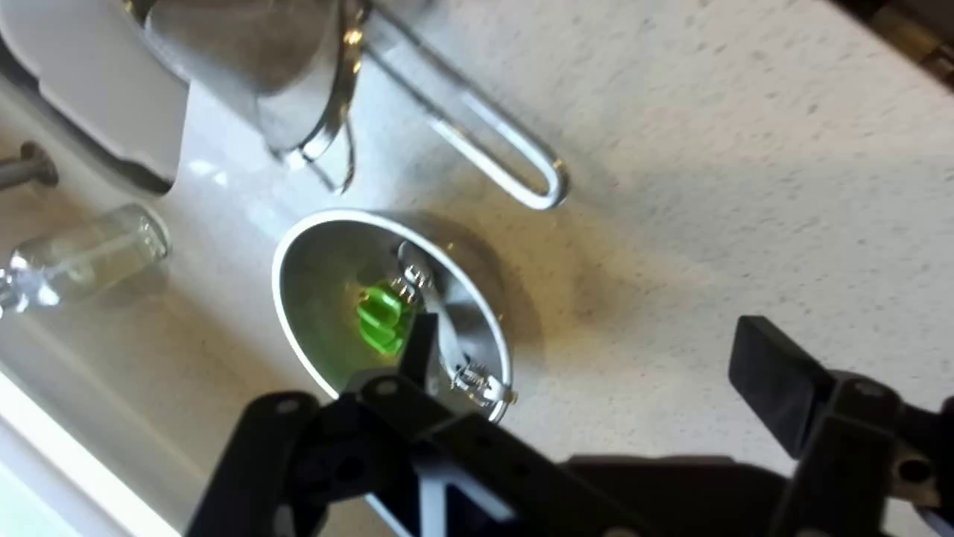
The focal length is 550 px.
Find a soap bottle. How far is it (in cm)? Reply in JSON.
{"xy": [89, 253], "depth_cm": 53.4}
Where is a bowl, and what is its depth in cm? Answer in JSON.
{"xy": [316, 276], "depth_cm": 43.0}
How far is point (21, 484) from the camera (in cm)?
51.8
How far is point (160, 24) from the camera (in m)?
0.222
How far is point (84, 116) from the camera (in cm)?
58.3
